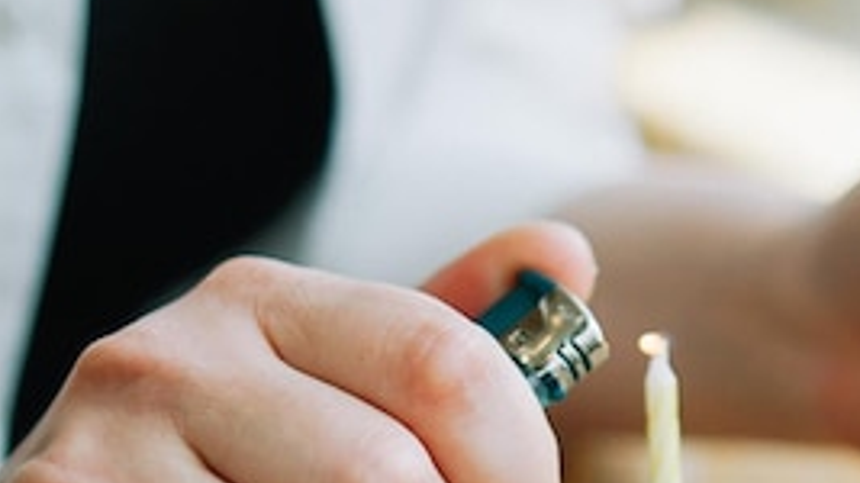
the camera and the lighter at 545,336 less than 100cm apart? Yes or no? yes
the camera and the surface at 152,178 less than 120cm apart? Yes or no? yes
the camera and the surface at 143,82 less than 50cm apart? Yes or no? no
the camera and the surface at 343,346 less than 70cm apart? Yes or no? yes
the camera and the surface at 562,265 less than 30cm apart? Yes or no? no
